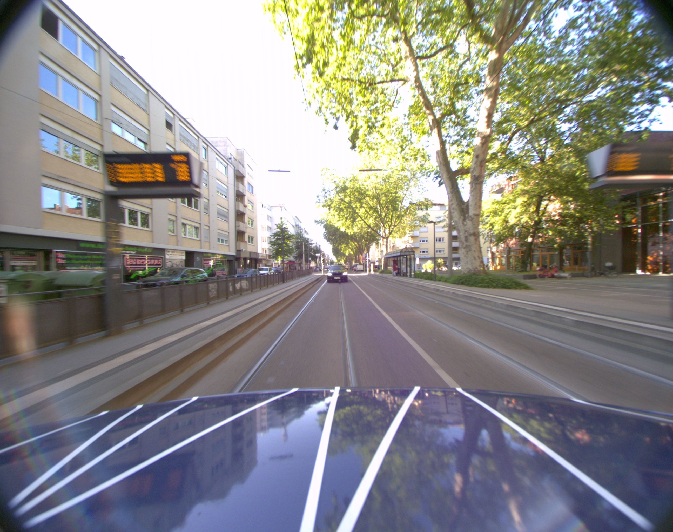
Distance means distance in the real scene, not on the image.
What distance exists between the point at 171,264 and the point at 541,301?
77.3ft

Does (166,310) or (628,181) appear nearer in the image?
(628,181)

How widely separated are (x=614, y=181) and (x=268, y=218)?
58.1m

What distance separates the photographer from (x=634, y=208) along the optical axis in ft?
70.2

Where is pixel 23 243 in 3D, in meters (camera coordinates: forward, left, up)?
(10.25, 13.63, 1.08)

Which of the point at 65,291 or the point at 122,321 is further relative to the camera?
the point at 65,291

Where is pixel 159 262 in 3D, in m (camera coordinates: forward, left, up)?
(18.18, 13.69, 0.49)

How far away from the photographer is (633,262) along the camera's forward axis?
2242cm

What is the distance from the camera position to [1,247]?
960cm

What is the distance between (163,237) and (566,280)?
30702 millimetres

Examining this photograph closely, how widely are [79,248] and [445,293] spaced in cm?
1871

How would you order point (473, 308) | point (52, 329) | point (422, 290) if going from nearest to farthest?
1. point (52, 329)
2. point (473, 308)
3. point (422, 290)

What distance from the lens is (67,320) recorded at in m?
4.02

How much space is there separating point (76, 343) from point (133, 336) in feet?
3.13

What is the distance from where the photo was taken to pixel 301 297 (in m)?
12.4

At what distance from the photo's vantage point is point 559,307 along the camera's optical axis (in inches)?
285

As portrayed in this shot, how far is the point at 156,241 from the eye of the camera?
17537 mm

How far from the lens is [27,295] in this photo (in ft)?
26.5

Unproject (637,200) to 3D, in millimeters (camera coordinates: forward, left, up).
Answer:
(21025, -26669, 6029)

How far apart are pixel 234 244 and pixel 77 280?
2249 centimetres

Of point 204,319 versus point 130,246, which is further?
point 130,246

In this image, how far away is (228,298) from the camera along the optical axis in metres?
9.87

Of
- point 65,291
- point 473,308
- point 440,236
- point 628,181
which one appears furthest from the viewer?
point 440,236
